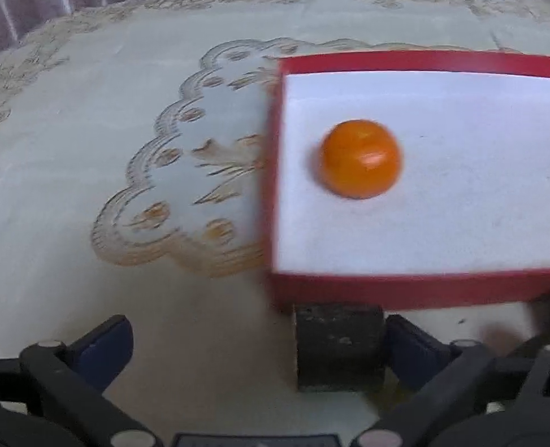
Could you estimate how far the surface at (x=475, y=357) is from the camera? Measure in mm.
I'd estimate 87 millimetres.
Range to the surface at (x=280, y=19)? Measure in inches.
Its depth is about 16.5 inches.
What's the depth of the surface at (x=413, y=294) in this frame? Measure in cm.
The depth is 16.4 centimetres.
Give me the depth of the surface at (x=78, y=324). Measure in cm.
Depth: 19.1 centimetres.
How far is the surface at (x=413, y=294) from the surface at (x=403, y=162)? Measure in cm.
approx 10.3 centimetres
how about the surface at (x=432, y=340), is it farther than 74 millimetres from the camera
Yes
